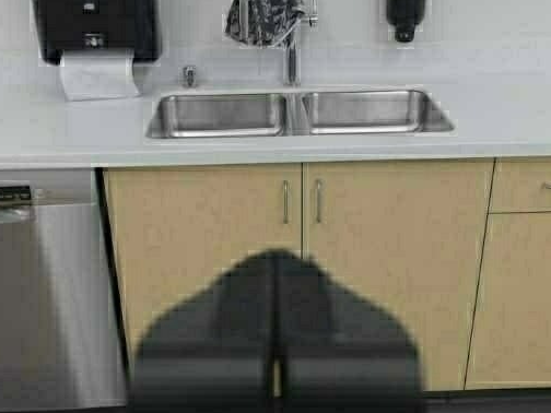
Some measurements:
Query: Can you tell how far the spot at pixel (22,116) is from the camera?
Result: The spot at pixel (22,116) sits about 1.80 m away.
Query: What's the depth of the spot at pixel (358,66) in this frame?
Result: Around 2.04 m.
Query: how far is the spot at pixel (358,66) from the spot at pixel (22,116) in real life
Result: The distance is about 0.90 m.
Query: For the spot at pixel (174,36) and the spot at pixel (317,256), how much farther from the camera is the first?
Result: Roughly 0.32 m farther from the camera.
